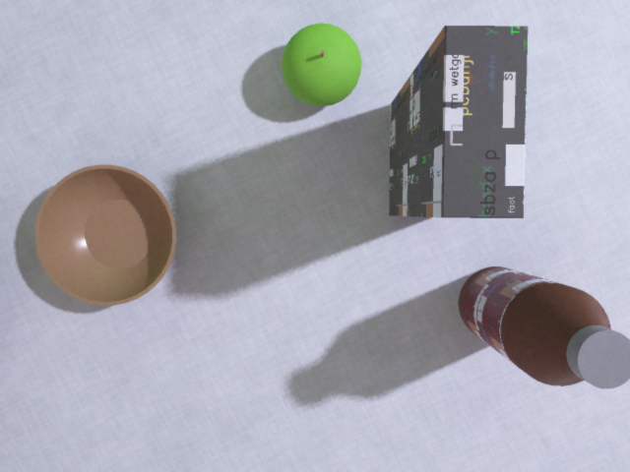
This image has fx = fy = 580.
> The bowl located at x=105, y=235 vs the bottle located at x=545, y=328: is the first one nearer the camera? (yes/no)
no
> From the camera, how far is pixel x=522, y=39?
The camera is separated from pixel x=522, y=39 by 27.1 cm.
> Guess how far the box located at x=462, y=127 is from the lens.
The range from the camera to the box located at x=462, y=127 is 27.2 cm.
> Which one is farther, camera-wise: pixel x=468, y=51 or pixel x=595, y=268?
Comparing how far pixel x=468, y=51 and pixel x=595, y=268 are from the camera, the farther is pixel x=595, y=268.
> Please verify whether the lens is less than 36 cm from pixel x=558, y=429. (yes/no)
no
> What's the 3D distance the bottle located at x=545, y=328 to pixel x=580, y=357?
Pixel x=580, y=357 lies at a distance from the bottle located at x=545, y=328 of about 3.5 cm.
